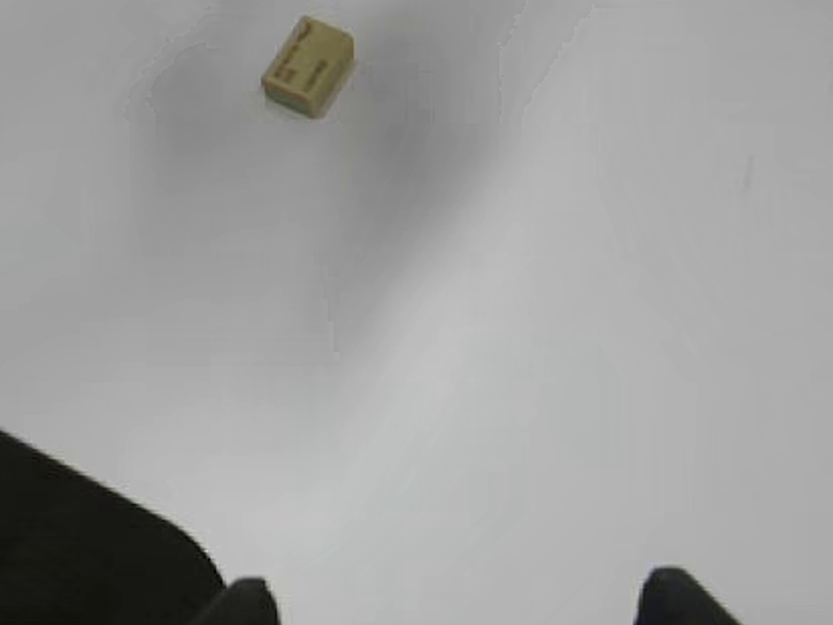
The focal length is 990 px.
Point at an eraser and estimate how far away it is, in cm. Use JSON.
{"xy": [314, 59], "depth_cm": 36.3}
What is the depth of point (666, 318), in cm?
34.7
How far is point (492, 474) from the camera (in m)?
0.328
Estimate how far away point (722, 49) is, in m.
0.383
